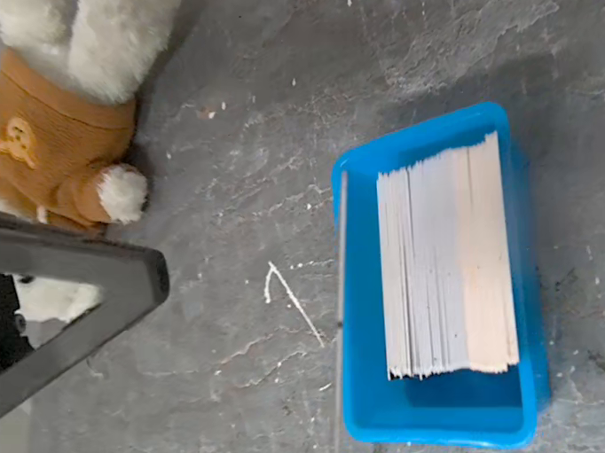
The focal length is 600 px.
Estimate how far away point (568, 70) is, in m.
0.268
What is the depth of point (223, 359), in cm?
41.6
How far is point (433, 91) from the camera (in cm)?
31.6
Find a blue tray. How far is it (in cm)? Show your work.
Position in the image: (473, 409)
Endpoints: (432, 120), (448, 444)
Size in the image = √((448 - 432)² + (444 - 120)²) = 324 px
True size ≈ 13.3 cm
Distance = focal length × true size / size in the image = 600 × 13.3 / 324 = 24.6 cm
